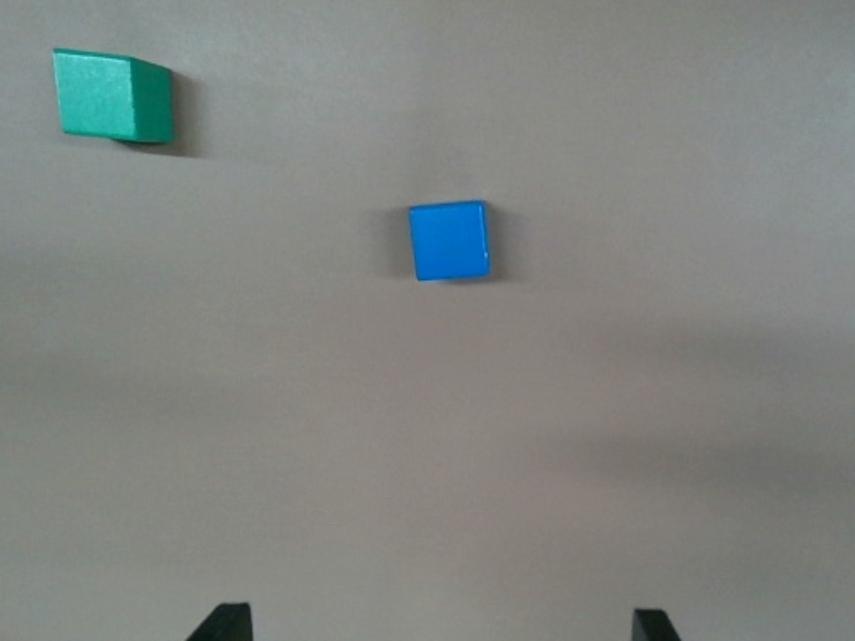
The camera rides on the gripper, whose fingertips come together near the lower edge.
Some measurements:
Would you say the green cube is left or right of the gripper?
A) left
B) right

A

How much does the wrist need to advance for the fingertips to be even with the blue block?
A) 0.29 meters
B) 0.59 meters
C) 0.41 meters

A

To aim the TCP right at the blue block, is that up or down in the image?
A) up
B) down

A

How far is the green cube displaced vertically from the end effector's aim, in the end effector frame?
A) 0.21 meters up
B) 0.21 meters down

A

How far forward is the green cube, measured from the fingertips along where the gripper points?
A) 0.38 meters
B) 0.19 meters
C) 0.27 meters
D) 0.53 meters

C

